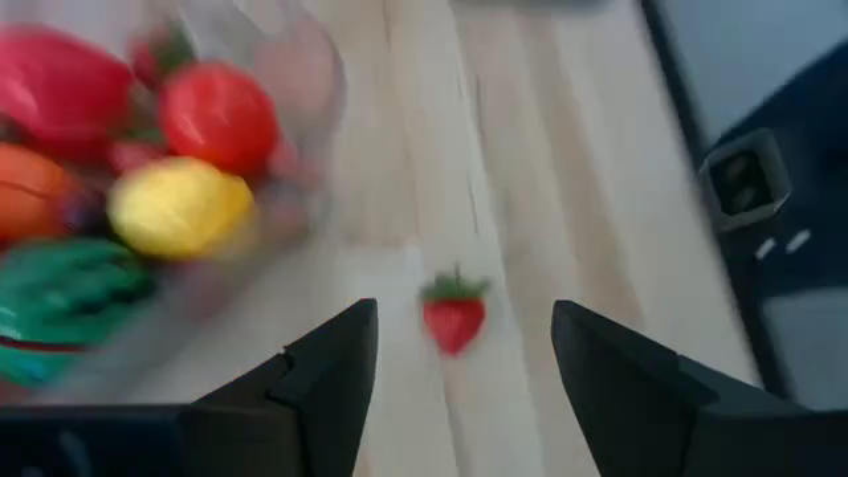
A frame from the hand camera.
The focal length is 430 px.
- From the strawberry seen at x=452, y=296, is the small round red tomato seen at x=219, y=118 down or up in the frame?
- Up
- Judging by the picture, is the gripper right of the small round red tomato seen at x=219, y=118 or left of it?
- Right
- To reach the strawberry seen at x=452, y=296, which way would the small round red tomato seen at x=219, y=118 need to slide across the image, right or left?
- Right
